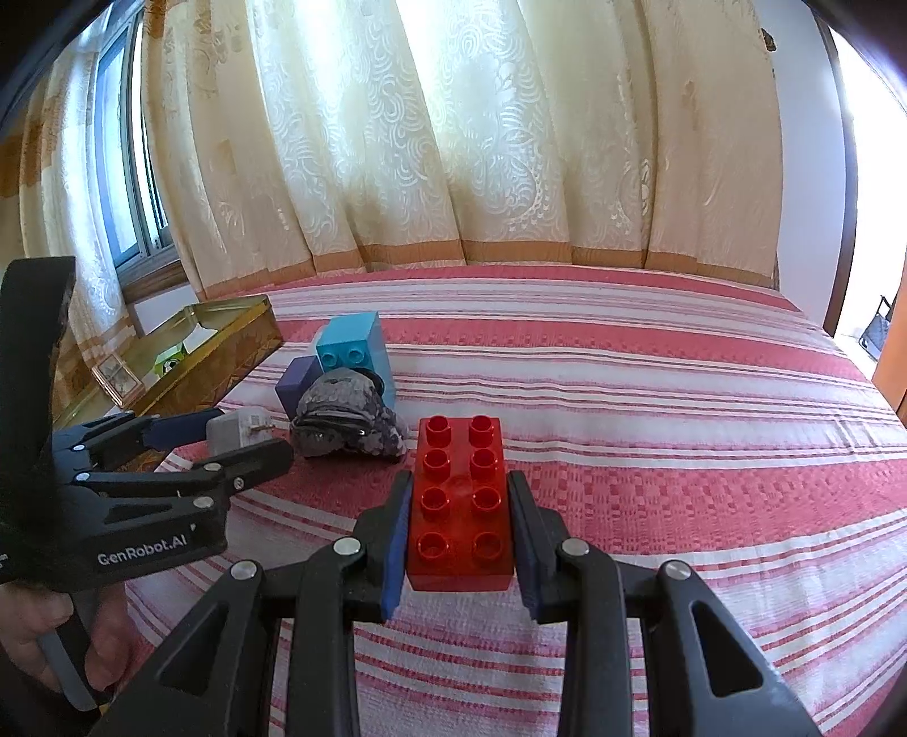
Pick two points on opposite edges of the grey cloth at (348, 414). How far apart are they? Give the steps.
Real size ≈ 4.4 cm
Edge pixels: (348, 450), (349, 369)
Size in pixels = √((349 - 348)² + (450 - 369)²) = 81 px
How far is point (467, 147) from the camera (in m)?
0.374
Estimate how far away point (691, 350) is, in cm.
25.4
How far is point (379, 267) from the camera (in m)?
0.509
